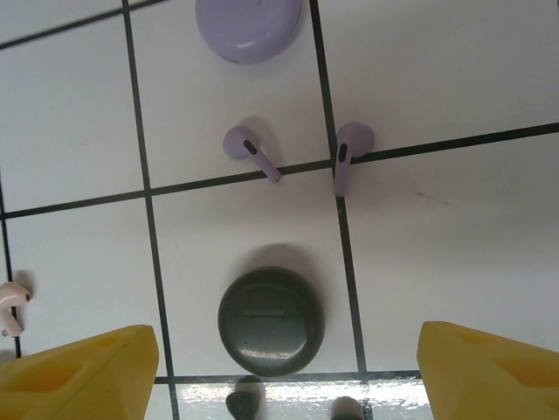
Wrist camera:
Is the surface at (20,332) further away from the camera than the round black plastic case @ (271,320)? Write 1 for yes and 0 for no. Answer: 1
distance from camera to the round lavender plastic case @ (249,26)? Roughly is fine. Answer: 15 centimeters
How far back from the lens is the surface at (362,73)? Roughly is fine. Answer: 16 centimeters
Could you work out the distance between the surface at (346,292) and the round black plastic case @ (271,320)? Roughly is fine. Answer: 4 centimeters
